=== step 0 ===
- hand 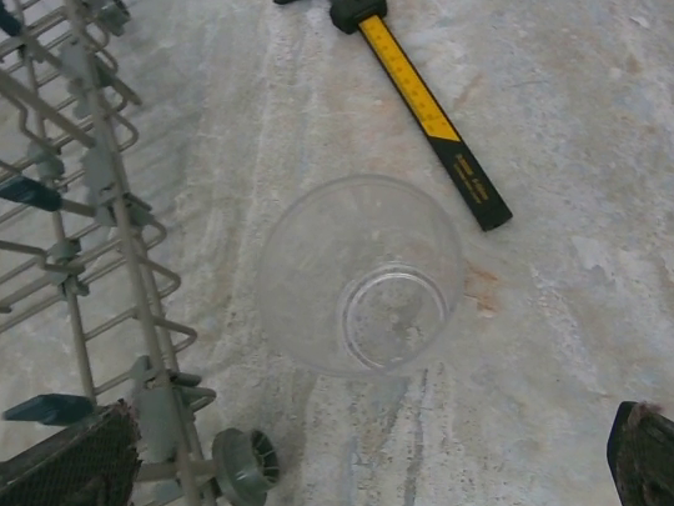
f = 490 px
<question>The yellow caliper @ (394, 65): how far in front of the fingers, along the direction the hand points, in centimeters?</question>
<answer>23.5 cm</answer>
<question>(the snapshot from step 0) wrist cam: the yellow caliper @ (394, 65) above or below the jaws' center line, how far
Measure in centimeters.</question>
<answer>up by 4.6 cm</answer>
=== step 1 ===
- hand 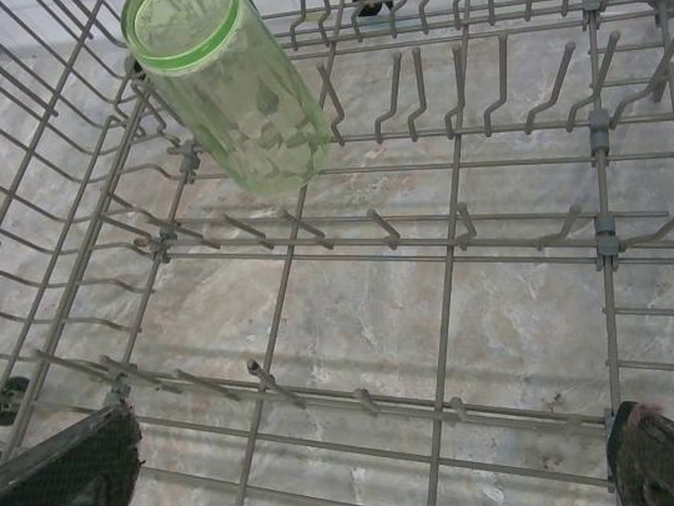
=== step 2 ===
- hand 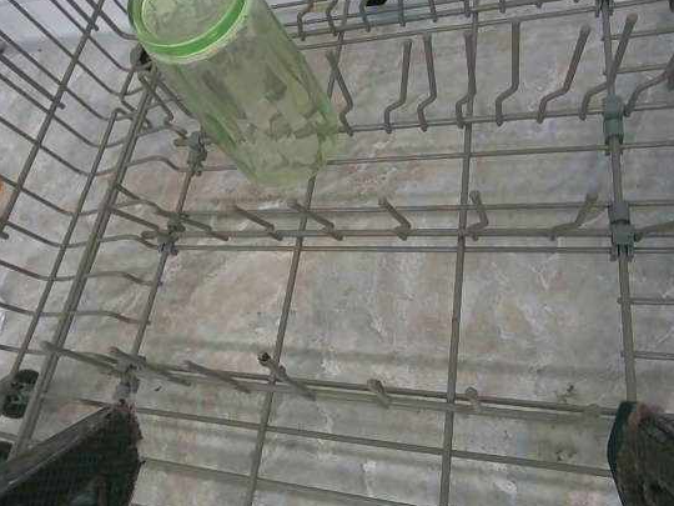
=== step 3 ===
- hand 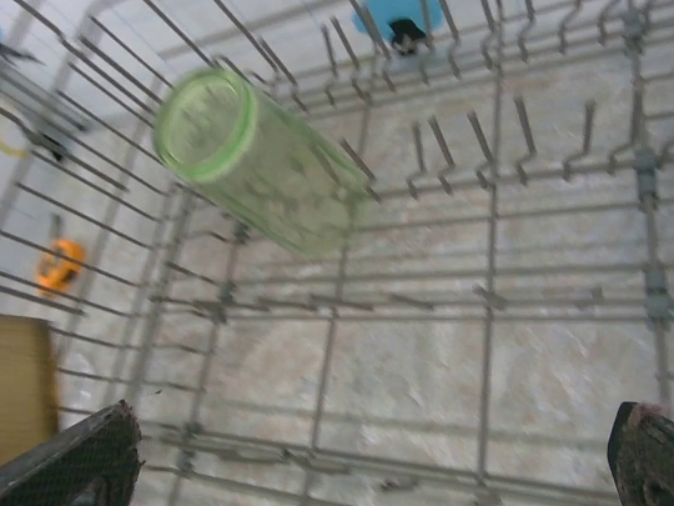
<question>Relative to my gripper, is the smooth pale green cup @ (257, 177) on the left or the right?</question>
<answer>left</answer>
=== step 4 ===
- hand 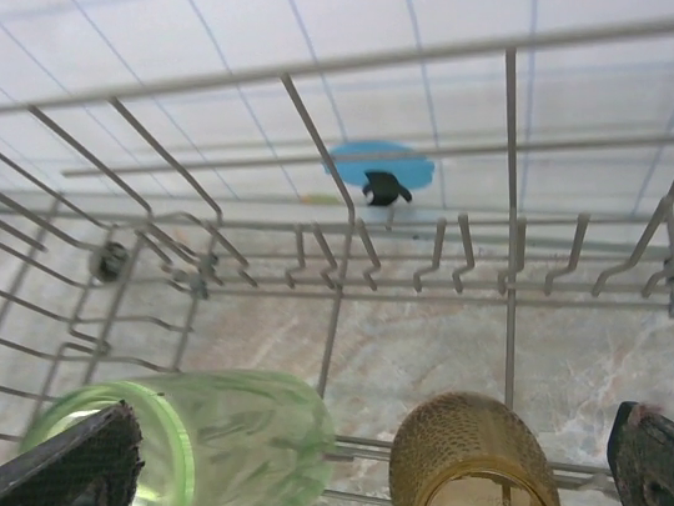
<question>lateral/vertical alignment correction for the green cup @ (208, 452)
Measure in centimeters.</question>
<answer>left by 5.1 cm and down by 5.1 cm</answer>
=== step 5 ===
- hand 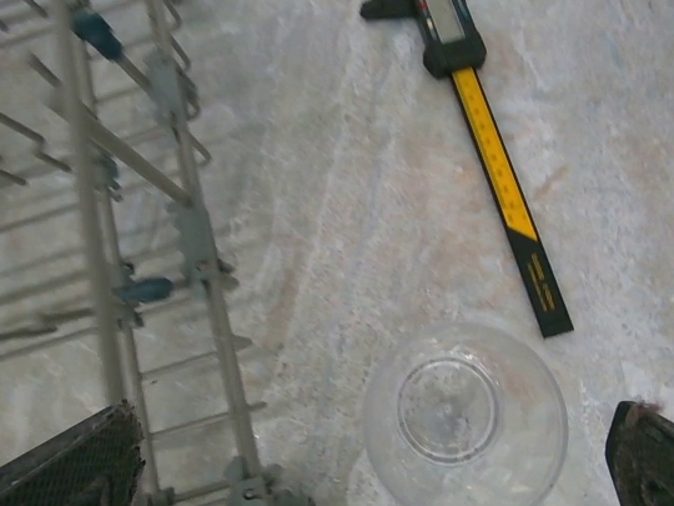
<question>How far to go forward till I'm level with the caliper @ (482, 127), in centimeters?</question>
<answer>21.3 cm</answer>
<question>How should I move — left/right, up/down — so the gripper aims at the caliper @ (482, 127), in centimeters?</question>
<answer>right by 6.4 cm and up by 1.5 cm</answer>
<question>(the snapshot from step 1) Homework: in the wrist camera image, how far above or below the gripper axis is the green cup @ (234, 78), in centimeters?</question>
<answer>up by 4.5 cm</answer>
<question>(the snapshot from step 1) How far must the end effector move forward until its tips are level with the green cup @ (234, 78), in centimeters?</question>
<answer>18.2 cm</answer>
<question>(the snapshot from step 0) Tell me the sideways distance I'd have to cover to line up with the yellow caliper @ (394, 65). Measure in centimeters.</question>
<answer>right by 1.5 cm</answer>
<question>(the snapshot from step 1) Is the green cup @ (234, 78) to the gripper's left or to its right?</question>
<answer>left</answer>
